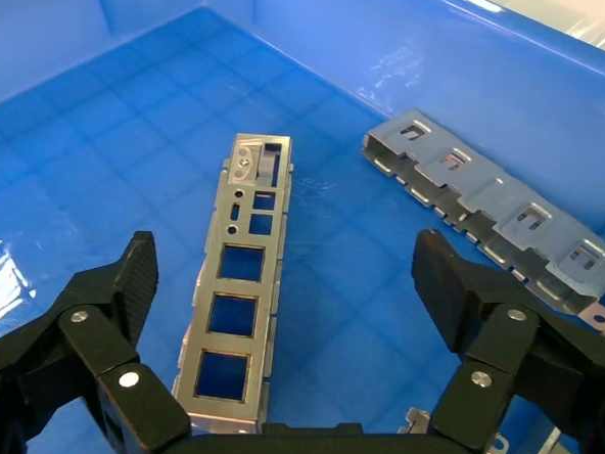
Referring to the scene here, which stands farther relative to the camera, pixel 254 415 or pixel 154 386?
pixel 254 415

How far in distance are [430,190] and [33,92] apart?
0.226 meters

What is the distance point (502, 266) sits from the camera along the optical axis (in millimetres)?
199

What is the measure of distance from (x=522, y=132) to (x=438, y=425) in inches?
6.59

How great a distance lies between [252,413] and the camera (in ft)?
0.421

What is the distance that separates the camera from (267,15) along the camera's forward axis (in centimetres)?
27.4

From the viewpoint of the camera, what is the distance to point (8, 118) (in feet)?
0.755

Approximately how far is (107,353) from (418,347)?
122 mm

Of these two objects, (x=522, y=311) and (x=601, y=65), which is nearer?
(x=522, y=311)

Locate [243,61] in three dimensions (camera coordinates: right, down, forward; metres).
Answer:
(-0.037, -0.102, 0.273)

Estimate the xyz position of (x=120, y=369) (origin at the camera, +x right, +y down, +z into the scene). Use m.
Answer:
(-0.037, 0.029, 0.087)

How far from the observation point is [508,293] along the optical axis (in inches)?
5.00

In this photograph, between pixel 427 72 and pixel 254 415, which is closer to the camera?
pixel 254 415

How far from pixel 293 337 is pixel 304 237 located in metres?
0.047

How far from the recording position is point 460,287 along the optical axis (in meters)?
0.133

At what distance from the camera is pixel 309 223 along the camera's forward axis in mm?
206

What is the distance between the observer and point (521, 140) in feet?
0.689

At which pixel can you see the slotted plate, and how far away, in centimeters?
(490, 212), 19.7 centimeters
